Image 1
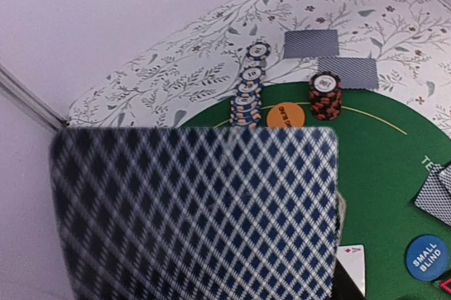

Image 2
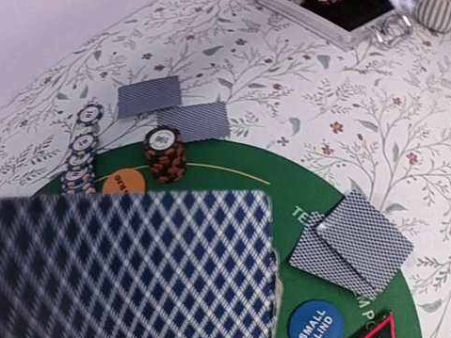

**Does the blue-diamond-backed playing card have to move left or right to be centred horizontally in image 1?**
left

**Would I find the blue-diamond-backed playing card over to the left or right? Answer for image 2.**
left

